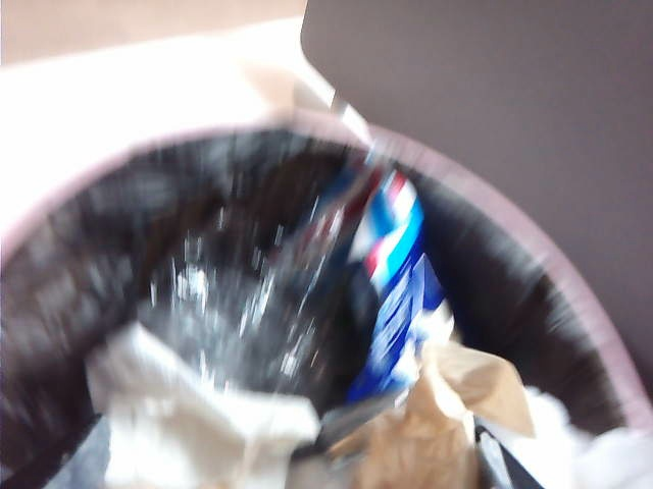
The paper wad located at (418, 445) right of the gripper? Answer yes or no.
yes
